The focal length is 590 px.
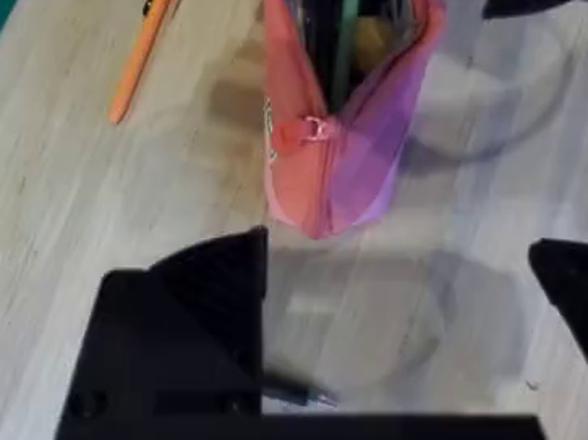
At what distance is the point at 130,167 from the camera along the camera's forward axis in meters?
0.41

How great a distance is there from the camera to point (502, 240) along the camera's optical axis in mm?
392

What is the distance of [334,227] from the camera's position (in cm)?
36.6

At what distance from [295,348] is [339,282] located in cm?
5.2

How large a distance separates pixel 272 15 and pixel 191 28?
4.37 inches

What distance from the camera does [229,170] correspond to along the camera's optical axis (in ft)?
1.33

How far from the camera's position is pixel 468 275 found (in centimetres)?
38.9

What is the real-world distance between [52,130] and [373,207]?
23.4 cm

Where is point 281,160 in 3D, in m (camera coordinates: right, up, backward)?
(-0.008, 0.035, -0.346)

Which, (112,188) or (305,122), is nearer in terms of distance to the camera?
(305,122)

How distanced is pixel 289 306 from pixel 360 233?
0.07 m

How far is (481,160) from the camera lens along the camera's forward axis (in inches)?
15.78

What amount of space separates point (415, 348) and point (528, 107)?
0.588 ft

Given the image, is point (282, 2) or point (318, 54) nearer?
point (282, 2)

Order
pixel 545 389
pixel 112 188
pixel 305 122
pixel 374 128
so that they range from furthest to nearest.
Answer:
1. pixel 112 188
2. pixel 545 389
3. pixel 374 128
4. pixel 305 122

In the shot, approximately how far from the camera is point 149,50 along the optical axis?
419mm

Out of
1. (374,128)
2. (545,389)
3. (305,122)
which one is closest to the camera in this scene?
(305,122)

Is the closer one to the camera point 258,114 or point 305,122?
point 305,122

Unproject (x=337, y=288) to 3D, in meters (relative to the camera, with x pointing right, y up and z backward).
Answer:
(0.029, -0.045, -0.391)

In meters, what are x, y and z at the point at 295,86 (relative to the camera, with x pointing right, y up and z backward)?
(0.001, 0.073, -0.320)

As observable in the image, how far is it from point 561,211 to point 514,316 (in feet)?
0.25

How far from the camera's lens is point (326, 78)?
0.38 meters

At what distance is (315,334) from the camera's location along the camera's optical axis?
38.7 centimetres
